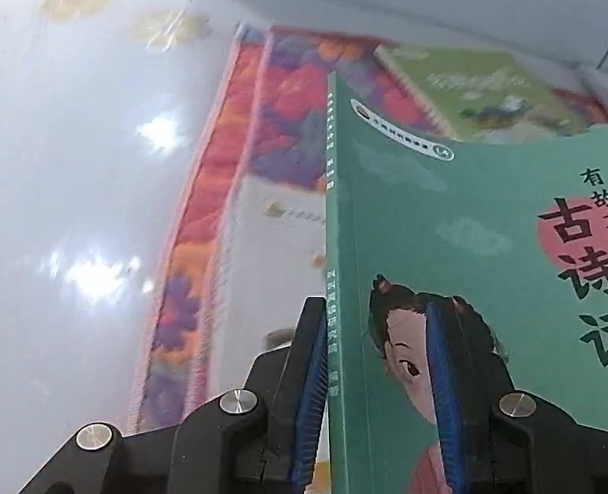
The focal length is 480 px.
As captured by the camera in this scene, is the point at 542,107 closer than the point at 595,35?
Yes

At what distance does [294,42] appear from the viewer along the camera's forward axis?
37.4 cm

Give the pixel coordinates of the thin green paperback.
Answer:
(509, 262)

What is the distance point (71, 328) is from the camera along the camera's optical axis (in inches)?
8.51

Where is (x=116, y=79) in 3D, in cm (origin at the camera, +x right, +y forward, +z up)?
(-14.5, 32.9, 12.0)

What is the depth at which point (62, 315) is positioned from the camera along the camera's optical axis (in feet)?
0.718

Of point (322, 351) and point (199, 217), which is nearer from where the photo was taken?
point (322, 351)

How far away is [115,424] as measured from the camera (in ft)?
0.636

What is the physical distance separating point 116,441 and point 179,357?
0.149m

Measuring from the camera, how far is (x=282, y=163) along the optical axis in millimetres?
288

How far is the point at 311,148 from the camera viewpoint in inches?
11.78

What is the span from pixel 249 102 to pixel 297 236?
0.448ft

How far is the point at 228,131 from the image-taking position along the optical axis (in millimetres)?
300

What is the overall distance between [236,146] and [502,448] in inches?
9.96

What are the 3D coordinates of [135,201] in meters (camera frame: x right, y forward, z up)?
(-0.098, 0.267, 0.024)

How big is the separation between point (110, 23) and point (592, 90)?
50.4 centimetres

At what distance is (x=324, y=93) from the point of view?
1.073ft

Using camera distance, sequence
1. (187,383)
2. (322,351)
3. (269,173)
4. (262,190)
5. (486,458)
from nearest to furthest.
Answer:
1. (486,458)
2. (322,351)
3. (187,383)
4. (262,190)
5. (269,173)
